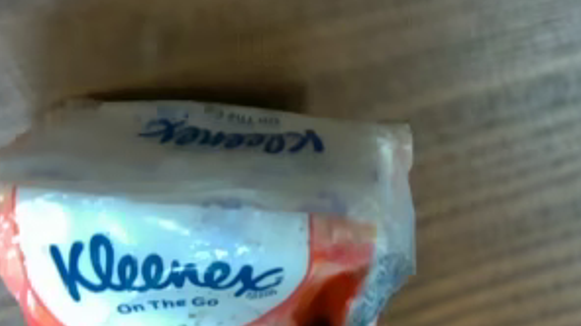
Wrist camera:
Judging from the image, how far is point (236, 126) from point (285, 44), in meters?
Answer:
approximately 0.015 meters
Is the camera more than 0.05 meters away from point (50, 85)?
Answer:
yep
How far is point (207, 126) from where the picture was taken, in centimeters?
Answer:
approximately 9.7 centimeters
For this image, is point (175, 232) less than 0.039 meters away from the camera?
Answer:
nope
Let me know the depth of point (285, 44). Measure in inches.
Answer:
approximately 3.9 inches
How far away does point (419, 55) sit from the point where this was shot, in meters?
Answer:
approximately 0.103 meters
